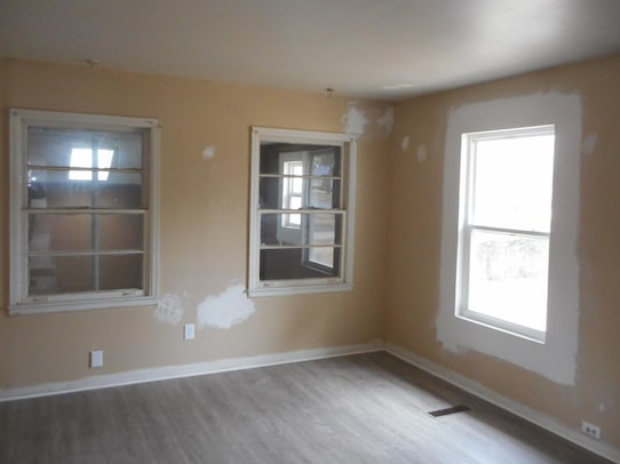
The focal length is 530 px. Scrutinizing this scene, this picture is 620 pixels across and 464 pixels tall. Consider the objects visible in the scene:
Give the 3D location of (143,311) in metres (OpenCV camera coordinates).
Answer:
(-1.35, 0.64, 4.36)

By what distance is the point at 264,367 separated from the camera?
481 centimetres

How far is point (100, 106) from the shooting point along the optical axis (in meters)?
4.07

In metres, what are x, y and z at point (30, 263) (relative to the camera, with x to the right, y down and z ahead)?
(-2.12, 0.24, 4.05)

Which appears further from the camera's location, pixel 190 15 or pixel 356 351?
pixel 356 351

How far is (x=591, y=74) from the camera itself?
132 inches

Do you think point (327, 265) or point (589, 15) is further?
point (327, 265)

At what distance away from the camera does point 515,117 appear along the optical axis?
3.89 metres

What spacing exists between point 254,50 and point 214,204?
1547 millimetres

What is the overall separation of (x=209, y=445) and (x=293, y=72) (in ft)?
8.79

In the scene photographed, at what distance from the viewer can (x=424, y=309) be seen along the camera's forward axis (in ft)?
16.0

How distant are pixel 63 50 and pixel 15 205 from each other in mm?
1177

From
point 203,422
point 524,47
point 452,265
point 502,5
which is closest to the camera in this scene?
point 502,5

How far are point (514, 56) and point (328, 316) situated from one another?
2.87m

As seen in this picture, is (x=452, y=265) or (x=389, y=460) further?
(x=452, y=265)

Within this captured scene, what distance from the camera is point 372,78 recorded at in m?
4.15

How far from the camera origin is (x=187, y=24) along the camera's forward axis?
287 centimetres

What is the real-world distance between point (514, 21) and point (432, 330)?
2.88 meters

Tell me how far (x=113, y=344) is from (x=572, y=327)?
3374mm

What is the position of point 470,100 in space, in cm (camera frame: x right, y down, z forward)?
(131, -107, 430)

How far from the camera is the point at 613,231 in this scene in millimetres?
3261

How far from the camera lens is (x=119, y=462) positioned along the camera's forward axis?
3.14 meters

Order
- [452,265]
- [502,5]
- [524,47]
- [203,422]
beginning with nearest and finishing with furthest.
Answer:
[502,5]
[524,47]
[203,422]
[452,265]
